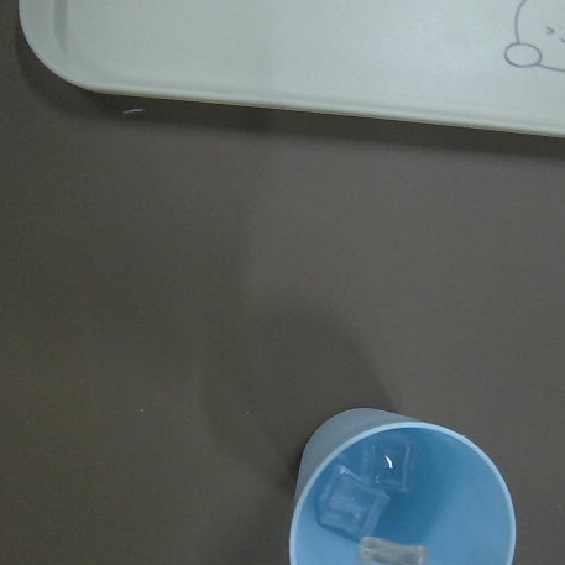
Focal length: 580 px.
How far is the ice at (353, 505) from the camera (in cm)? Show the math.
Real size ~ 2.9 cm
Opposite edges: (321, 489), (379, 518)
Size in the image = sqrt((379 - 321)**2 + (518 - 489)**2) = 65 px
Depth = focal length * real size / size in the image = 580 * 2.9 / 65 = 25.9 cm
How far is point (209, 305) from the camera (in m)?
0.259
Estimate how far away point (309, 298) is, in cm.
26.6
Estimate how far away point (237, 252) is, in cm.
26.1
